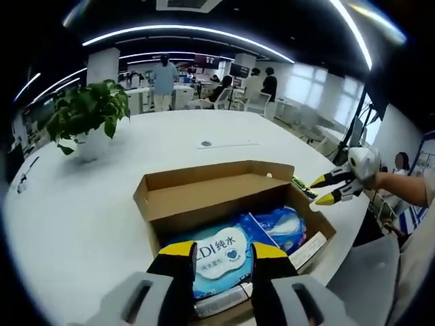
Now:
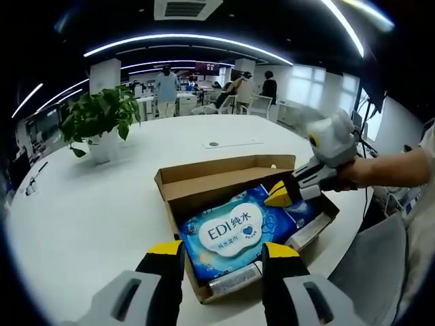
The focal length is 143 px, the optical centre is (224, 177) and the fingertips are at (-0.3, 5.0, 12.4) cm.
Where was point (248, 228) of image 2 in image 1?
[233, 252]
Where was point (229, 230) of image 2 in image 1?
[213, 253]
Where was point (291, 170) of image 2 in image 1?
[288, 184]
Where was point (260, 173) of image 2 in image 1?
[254, 185]
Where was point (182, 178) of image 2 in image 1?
[169, 184]
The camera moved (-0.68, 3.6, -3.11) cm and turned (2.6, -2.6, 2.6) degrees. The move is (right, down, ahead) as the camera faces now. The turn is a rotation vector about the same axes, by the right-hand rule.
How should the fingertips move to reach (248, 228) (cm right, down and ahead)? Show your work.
Match in image 1: (233, 252)
Lens distortion: too large to triangulate
Depth ≈ 21.8 cm
Right of the camera ≈ 3.9 cm
Down from the camera ≈ 8.2 cm
Offset = (right, down, depth) - fingertips = (3.9, 8.2, 21.8) - (-0.3, 5.0, 12.4) = (4.2, 3.2, 9.4) cm
Between the fingers? no
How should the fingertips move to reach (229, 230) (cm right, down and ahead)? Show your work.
Match in image 1: (213, 253)
Lens distortion: too large to triangulate
Depth ≈ 21.6 cm
Right of the camera ≈ 0.8 cm
Down from the camera ≈ 8.4 cm
Offset = (right, down, depth) - fingertips = (0.8, 8.4, 21.6) - (-0.3, 5.0, 12.4) = (1.1, 3.4, 9.2) cm
Between the fingers? no
